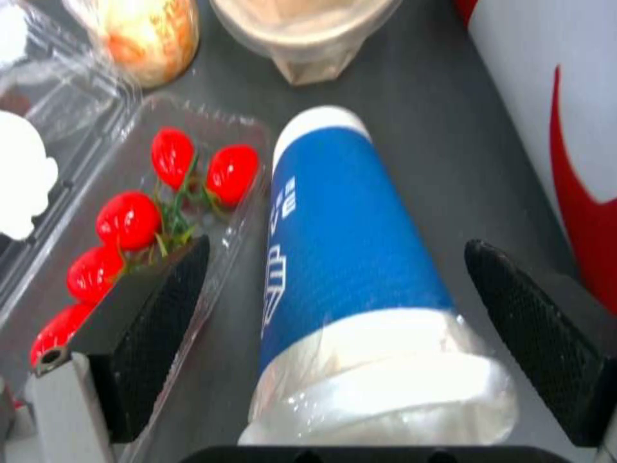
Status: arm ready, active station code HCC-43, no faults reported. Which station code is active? HCC-43
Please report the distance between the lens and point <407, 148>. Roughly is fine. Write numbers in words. twenty-one centimetres
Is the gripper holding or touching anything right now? It doesn't appear to be holding anything, as its black pads are open with a gap between them.
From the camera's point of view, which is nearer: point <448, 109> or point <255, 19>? point <255, 19>
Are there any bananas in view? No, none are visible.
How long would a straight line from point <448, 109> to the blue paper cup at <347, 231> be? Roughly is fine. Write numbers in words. fifteen centimetres
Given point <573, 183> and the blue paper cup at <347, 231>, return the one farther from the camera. point <573, 183>
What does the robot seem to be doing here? It seems to be lining up its open gripper to pick up the blue and white cup-shaped item lying on its side.
